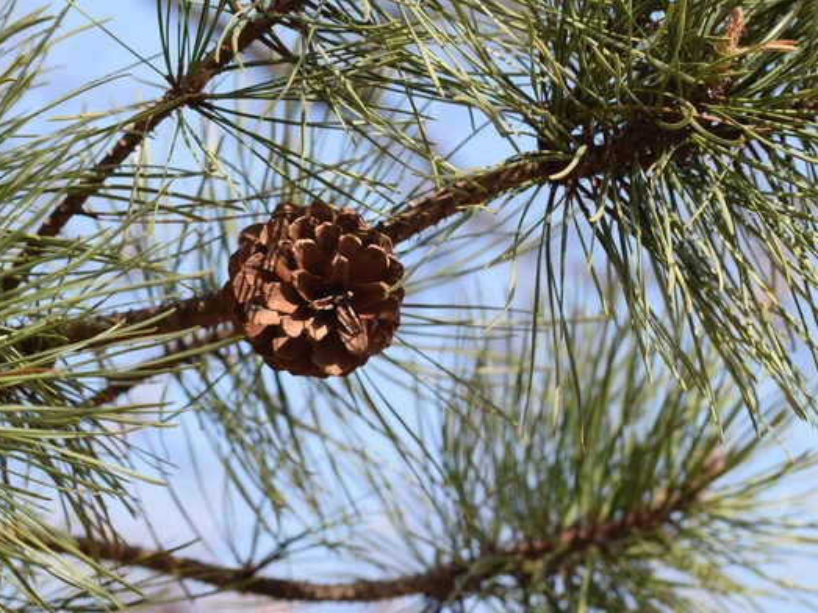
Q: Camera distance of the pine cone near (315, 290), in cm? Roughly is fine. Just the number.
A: 55
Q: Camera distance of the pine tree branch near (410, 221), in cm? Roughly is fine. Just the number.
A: 57
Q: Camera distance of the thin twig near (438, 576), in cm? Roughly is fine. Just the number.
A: 81
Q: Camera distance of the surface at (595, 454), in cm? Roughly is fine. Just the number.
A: 83
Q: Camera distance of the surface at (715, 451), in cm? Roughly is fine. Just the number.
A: 85
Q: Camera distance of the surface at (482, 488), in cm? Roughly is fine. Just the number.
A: 85
